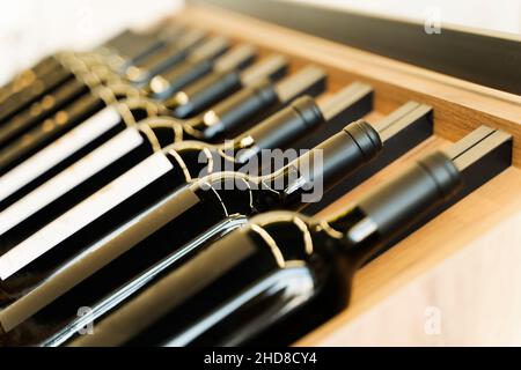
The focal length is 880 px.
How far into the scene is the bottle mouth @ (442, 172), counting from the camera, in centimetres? 48.8 centimetres
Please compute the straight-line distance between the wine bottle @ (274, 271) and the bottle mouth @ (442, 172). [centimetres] 10.8 centimetres
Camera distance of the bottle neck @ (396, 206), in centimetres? 48.9 centimetres
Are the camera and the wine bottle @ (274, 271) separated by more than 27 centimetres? yes
